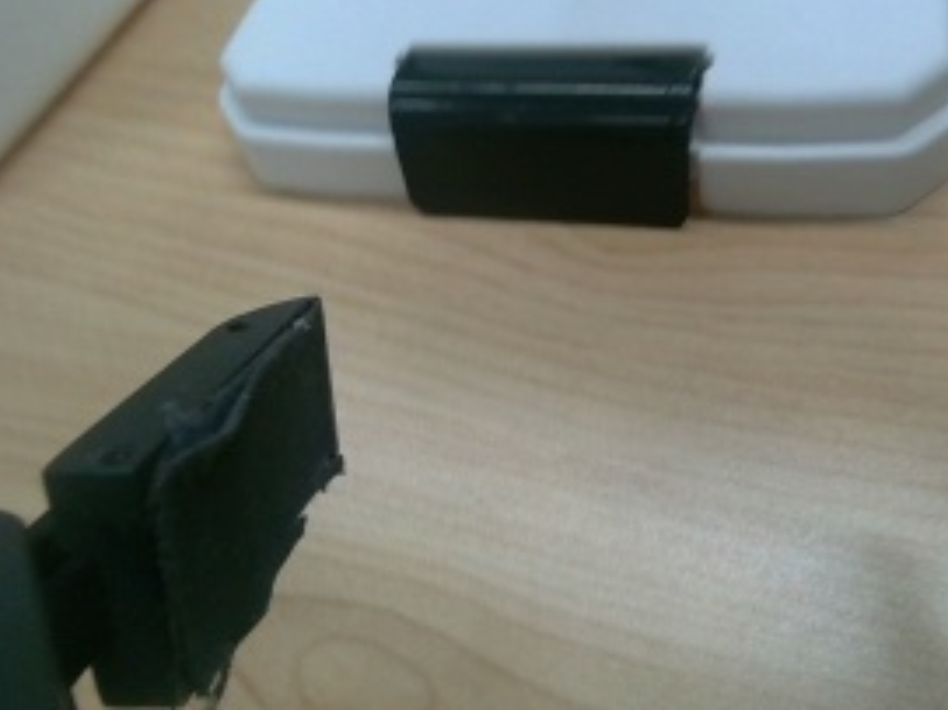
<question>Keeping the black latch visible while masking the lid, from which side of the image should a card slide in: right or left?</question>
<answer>right</answer>
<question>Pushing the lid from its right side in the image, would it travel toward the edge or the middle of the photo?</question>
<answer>the middle</answer>
